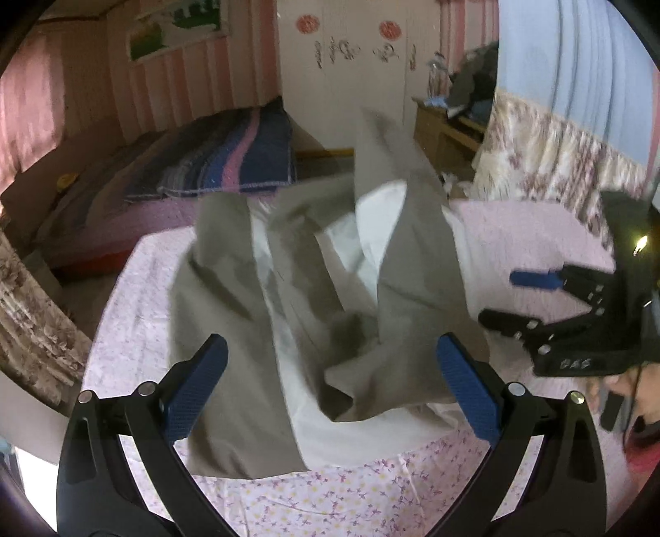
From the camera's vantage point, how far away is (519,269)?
310mm

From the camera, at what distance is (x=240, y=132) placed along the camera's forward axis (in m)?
1.507

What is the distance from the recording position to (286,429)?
0.163 m

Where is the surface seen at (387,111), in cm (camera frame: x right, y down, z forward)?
(56.2, -150.7, 214.7)

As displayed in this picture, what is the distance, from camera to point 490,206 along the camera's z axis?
0.432m

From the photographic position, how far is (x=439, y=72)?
173.9 centimetres

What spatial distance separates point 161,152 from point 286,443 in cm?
198.0

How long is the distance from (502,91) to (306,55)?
2.060 meters

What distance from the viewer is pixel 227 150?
122.2 cm

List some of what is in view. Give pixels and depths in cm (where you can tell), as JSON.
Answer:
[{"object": "pink flowered cloth", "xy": [355, 496]}, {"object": "striped blanket", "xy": [215, 165], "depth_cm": 107.7}, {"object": "large grey-and-white garment", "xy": [314, 298]}, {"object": "cluttered wooden desk", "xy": [450, 124], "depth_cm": 134.8}]

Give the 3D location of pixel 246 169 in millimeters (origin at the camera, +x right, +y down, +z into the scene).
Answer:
(-381, -432, 1064)

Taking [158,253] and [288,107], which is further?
[288,107]

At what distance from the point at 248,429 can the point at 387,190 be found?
23.1cm

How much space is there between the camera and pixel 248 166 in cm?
107.2

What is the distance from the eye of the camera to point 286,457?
15.3cm

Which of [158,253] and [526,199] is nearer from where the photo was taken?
[158,253]

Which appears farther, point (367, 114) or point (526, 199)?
point (526, 199)

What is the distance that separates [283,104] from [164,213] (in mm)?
1600
